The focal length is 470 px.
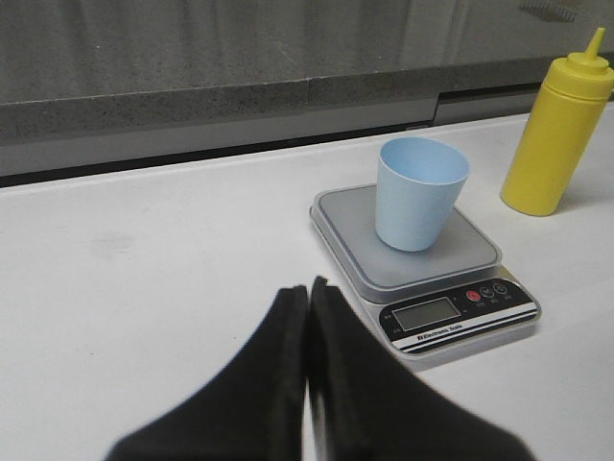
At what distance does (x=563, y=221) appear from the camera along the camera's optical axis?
53.7 cm

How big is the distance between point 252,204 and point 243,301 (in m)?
0.14

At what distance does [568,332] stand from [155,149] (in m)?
0.47

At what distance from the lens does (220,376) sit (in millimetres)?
77

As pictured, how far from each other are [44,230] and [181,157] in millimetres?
180

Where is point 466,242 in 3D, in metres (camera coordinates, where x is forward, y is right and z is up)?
(0.439, 0.148, -0.031)

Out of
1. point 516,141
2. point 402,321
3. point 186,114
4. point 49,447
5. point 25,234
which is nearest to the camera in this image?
point 49,447

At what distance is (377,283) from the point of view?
39.2cm

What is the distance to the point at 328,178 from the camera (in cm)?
57.9

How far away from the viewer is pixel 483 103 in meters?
0.74

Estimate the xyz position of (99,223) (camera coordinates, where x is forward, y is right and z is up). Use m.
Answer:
(0.483, -0.213, -0.014)

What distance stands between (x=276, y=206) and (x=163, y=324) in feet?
0.62

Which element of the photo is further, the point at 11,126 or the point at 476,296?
the point at 11,126

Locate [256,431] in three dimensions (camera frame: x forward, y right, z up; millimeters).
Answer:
(61, -7, -29)

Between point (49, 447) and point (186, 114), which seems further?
point (186, 114)

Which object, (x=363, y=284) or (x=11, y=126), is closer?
(x=363, y=284)

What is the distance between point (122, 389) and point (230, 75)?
1.216 ft

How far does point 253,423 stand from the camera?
2.49 inches

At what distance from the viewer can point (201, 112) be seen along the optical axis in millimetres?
546

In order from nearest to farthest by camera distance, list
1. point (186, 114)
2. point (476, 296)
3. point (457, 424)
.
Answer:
point (457, 424), point (476, 296), point (186, 114)

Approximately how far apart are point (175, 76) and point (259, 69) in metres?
0.10

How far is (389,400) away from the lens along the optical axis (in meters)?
0.07

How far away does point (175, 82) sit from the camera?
53.9 centimetres
